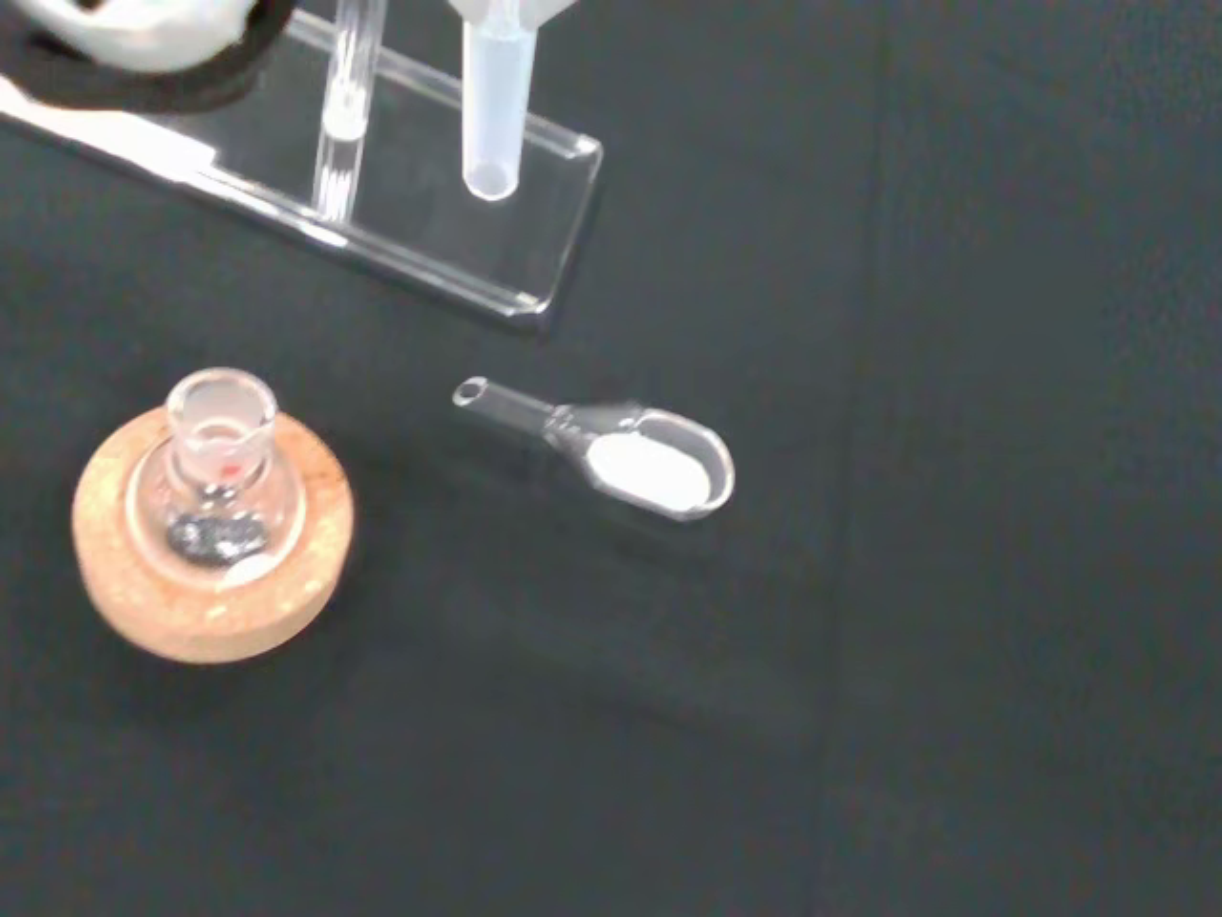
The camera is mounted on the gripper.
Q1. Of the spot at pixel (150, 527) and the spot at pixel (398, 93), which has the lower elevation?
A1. spot at pixel (398, 93)

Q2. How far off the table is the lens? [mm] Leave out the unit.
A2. 371

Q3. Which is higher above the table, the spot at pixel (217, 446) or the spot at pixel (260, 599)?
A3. spot at pixel (217, 446)

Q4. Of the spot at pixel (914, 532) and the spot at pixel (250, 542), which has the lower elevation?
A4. spot at pixel (914, 532)

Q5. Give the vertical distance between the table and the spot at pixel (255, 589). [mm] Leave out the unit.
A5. 29

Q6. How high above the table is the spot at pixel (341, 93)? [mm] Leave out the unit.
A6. 28

